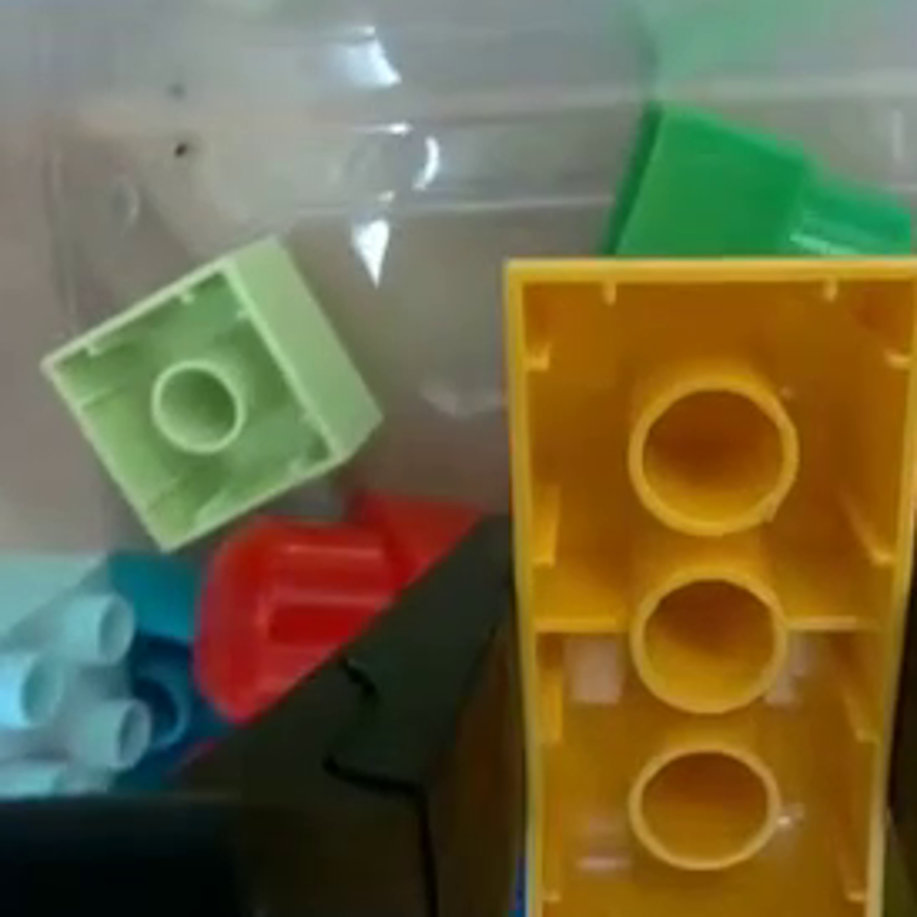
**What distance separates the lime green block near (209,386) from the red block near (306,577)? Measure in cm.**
About 3.1 centimetres

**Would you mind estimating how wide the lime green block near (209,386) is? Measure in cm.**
About 3.6 centimetres

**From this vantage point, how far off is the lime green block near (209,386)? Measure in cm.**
About 15.2 centimetres

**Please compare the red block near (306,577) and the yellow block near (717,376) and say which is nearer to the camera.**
The yellow block

